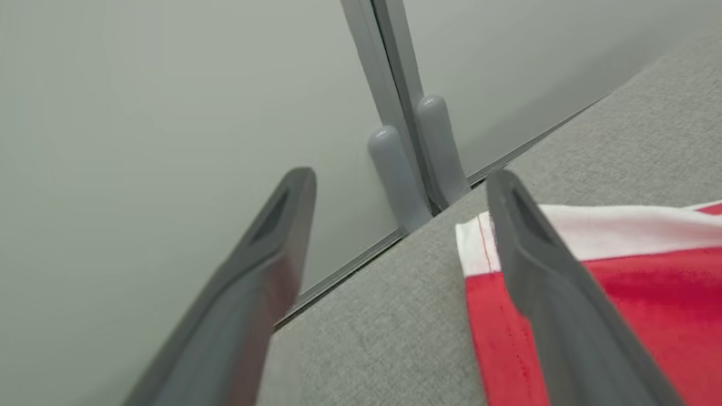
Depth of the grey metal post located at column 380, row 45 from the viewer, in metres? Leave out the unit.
0.408

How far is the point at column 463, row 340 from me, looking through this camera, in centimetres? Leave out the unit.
18.4

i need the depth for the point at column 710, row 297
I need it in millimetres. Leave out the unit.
166

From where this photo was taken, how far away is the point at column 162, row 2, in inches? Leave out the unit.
12.5

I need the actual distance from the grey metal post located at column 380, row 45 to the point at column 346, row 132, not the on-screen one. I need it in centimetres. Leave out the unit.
9.3

